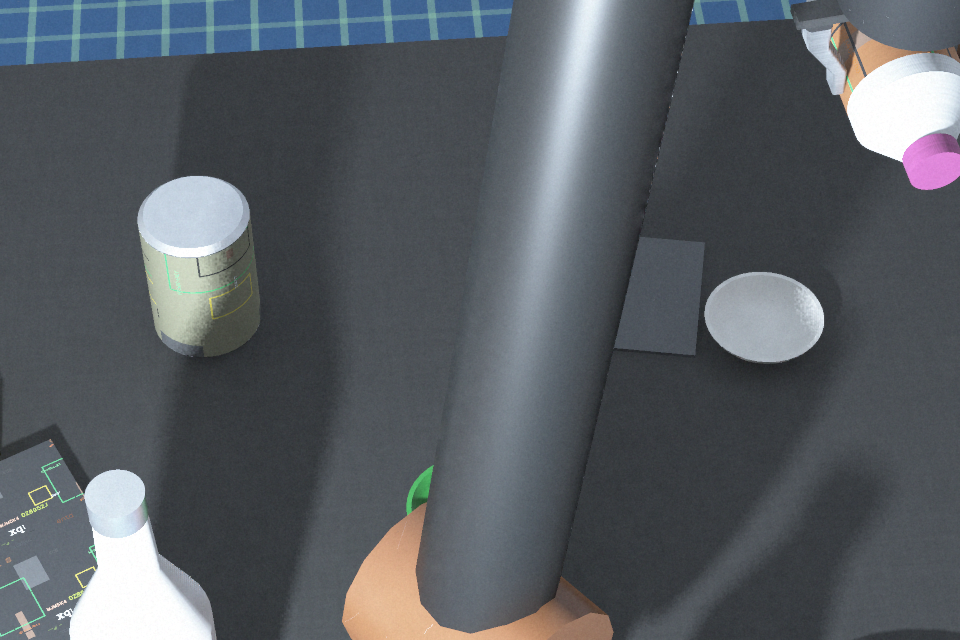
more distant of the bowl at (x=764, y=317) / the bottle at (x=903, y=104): The bowl.
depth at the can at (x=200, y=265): 1.6 meters.
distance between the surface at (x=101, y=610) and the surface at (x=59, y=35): 1.8 meters.
